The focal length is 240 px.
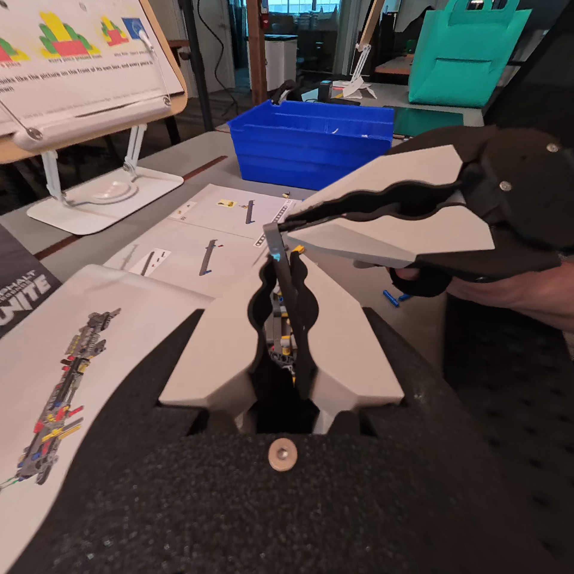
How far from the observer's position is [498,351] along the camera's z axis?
21.7 cm

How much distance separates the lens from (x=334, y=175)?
1.432 feet

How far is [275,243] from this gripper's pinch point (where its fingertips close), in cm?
2.6

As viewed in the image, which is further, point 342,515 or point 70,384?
point 70,384

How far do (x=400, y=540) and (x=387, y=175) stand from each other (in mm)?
137

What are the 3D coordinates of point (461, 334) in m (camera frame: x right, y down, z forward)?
(0.170, 0.047, 0.234)

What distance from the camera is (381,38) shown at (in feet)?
9.703

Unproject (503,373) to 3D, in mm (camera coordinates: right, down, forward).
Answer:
(182, 73, 203)

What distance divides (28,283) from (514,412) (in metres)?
0.456

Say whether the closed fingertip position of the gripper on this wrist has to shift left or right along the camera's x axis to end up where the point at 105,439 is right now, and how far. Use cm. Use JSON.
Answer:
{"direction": "left", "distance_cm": 4.2}

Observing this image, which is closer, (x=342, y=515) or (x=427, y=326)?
(x=342, y=515)

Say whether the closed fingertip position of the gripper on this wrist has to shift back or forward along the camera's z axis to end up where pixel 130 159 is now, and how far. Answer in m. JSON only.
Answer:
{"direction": "forward", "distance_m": 0.319}

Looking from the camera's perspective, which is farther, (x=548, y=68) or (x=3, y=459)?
(x=548, y=68)

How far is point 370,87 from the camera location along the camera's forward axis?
127.8 cm

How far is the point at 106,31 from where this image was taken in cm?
32.6

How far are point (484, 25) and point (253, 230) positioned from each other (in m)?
1.158

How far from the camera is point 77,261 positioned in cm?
32.6

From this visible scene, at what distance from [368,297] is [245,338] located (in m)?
0.233

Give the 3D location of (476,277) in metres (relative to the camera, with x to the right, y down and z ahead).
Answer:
(0.094, -0.005, 0.119)

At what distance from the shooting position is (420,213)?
14.7 cm

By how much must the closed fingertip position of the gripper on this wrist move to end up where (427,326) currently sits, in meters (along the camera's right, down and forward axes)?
(0.152, 0.056, 0.107)

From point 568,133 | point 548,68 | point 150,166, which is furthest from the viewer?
point 548,68

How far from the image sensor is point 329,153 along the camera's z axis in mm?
408

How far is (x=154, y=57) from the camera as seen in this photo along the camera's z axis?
376 mm

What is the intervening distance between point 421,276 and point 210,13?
6206 millimetres

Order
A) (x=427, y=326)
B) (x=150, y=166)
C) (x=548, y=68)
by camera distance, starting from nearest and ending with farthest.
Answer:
(x=427, y=326)
(x=150, y=166)
(x=548, y=68)
